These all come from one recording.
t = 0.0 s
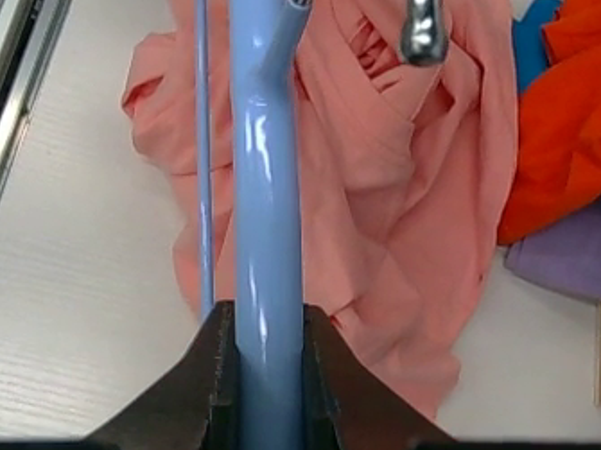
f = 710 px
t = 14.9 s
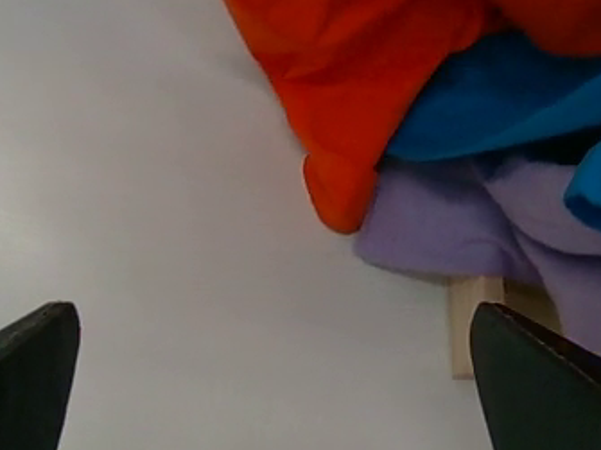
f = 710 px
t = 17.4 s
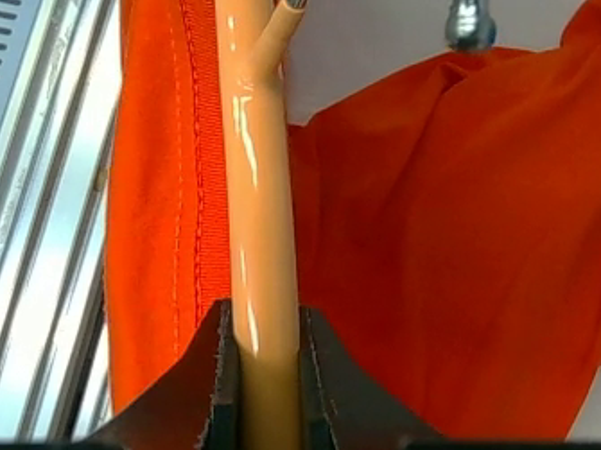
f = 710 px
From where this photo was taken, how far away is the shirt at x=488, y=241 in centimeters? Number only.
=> 39.5
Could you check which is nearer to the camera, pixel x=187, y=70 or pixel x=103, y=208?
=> pixel x=187, y=70
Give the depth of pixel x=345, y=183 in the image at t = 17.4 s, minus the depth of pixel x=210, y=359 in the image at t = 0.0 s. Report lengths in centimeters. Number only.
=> 30.4
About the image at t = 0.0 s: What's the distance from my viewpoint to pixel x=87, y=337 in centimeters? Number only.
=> 41.9
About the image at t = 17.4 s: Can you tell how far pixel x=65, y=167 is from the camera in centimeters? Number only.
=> 44.2
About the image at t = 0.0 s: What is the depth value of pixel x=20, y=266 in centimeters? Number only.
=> 42.1
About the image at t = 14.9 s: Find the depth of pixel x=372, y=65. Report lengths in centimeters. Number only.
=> 43.3
